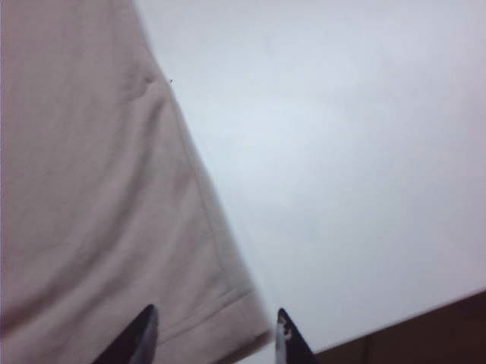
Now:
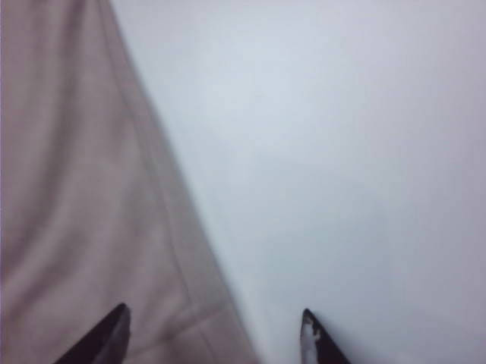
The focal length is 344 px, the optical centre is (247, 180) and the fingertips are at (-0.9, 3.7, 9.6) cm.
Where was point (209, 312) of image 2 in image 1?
[242, 294]
